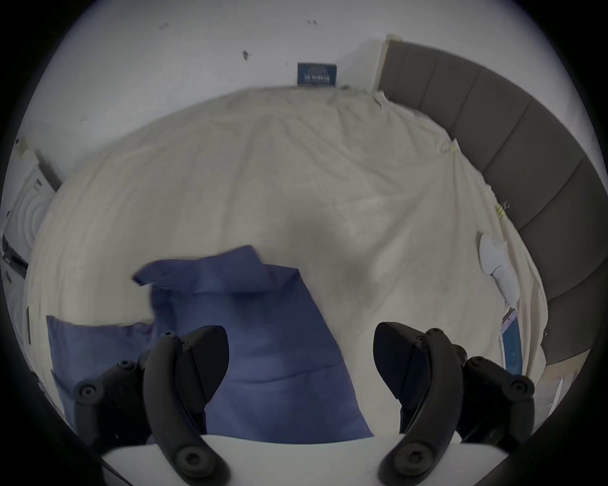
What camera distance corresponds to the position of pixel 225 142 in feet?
0.93

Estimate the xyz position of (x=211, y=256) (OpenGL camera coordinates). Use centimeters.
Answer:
(-10.1, -1.4, -17.9)

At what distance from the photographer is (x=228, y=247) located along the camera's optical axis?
185 mm

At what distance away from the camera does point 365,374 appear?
133mm

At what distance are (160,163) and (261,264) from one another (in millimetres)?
319

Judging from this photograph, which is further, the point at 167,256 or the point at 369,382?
the point at 167,256

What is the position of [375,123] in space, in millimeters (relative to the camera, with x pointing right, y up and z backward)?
(162, 273, -331)

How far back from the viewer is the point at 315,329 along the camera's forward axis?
0.15 m

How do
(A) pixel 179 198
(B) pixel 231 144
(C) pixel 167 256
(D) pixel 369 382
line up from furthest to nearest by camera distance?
(B) pixel 231 144 > (A) pixel 179 198 > (C) pixel 167 256 > (D) pixel 369 382

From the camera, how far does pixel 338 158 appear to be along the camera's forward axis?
0.26 m

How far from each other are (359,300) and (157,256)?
23.8 cm

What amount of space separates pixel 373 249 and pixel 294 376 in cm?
15.0

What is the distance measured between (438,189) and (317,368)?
309 mm

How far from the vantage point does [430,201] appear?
0.735 ft

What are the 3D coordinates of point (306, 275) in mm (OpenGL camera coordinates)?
(2, -31, -174)

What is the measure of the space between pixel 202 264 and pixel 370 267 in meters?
0.17

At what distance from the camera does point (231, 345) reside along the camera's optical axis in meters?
0.14

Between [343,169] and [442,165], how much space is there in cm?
22.4

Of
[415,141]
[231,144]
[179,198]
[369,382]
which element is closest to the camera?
[369,382]

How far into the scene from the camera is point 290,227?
199mm

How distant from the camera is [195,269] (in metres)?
0.17

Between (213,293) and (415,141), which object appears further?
(415,141)
